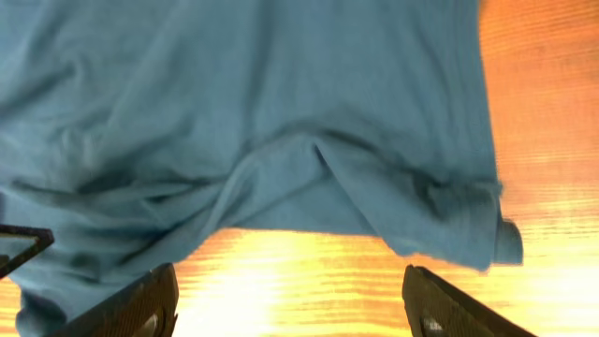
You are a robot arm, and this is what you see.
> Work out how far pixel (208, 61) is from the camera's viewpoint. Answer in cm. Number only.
30.2
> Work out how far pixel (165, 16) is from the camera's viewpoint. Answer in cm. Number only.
31.0
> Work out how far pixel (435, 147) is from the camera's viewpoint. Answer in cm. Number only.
25.3
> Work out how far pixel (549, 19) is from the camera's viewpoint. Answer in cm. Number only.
22.2
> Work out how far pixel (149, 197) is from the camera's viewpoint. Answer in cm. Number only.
32.2
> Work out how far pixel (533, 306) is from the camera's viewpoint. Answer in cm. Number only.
24.6
